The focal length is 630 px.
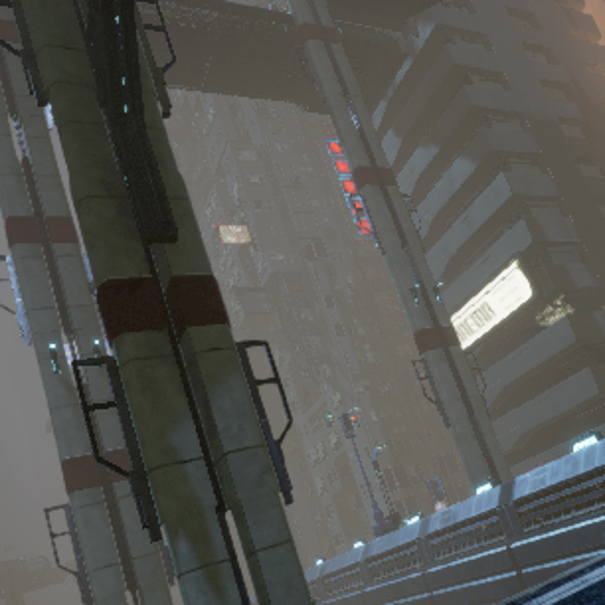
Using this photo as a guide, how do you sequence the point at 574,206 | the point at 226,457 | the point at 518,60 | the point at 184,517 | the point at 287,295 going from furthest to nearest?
1. the point at 287,295
2. the point at 518,60
3. the point at 574,206
4. the point at 226,457
5. the point at 184,517

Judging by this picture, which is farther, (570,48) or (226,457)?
(570,48)

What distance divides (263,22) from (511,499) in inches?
1132

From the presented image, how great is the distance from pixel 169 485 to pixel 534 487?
14.2 m

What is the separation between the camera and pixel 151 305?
12.4 meters

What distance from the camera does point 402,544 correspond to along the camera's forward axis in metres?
27.5

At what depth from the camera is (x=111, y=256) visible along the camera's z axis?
498 inches

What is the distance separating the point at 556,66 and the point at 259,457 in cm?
4125

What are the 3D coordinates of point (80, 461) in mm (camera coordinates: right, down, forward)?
(-7021, 5225, 20835)

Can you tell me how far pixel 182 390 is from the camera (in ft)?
38.5

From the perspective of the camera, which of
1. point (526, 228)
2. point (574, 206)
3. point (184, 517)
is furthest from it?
point (574, 206)

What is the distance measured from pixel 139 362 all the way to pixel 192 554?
3.52 meters

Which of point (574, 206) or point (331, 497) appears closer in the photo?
point (574, 206)

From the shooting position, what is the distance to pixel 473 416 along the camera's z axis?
2743 cm

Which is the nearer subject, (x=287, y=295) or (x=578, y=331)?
(x=578, y=331)

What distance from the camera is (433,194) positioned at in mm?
41248

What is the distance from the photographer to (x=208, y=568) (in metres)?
10.3

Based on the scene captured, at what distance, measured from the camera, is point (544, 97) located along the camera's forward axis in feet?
135

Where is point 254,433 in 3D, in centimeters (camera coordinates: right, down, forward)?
(-88, 250, 1177)

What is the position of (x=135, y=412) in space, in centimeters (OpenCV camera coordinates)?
(-287, 200, 1141)

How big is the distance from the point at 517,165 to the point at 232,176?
37538 millimetres

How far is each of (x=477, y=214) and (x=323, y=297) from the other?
25534 millimetres

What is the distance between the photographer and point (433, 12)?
4053cm
